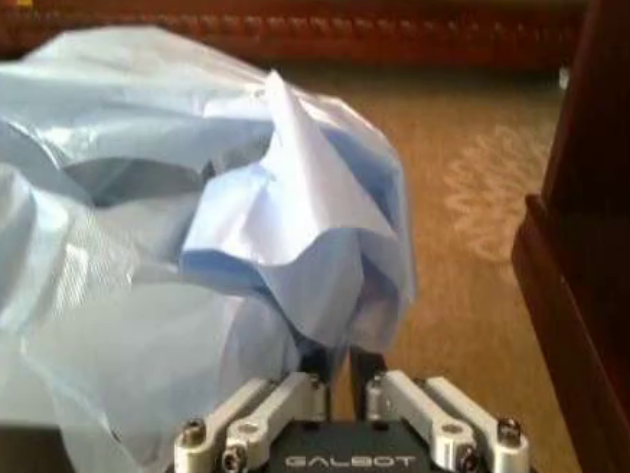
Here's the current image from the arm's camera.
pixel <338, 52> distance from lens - 0.840 metres
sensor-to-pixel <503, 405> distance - 0.475 metres
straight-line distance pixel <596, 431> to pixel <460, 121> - 0.547 metres
